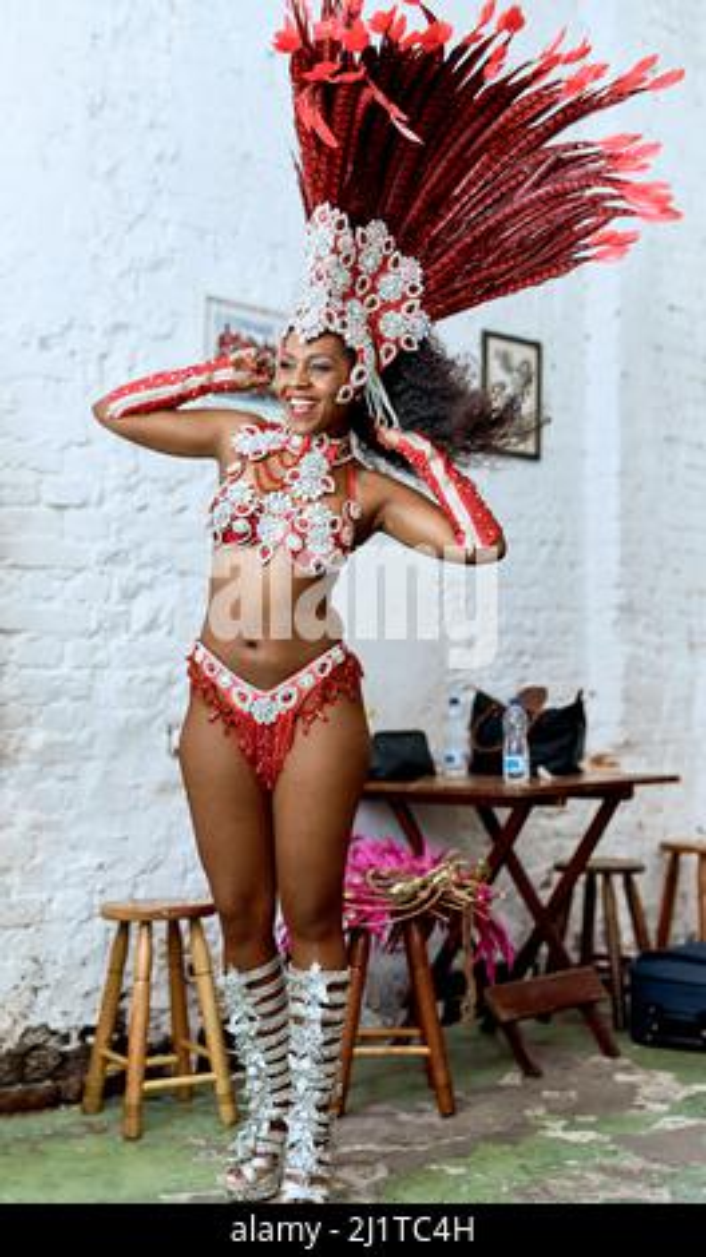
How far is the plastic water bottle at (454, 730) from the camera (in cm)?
491.8
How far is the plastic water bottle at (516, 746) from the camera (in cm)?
453.5
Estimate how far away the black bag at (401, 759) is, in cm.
448.8
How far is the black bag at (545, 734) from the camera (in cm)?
475.0
